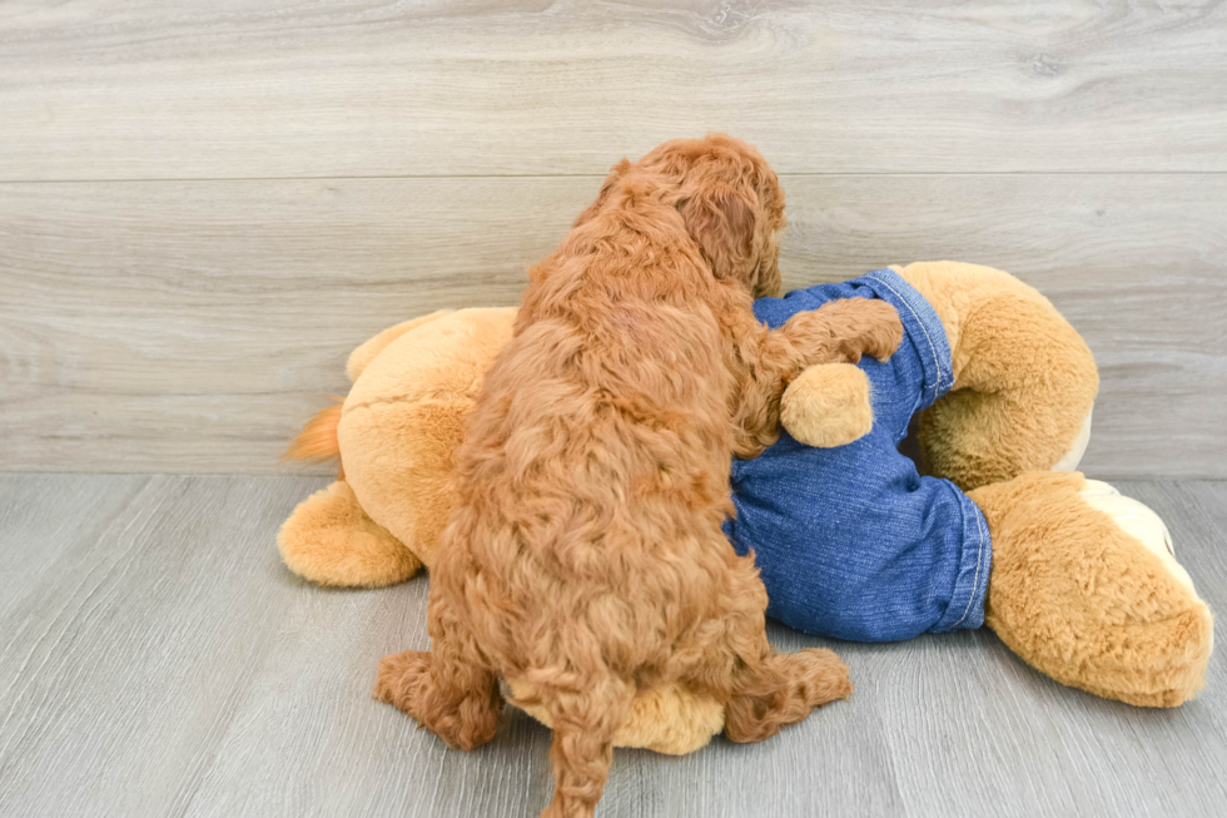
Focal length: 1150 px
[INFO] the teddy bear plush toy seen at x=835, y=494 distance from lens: 556 mm
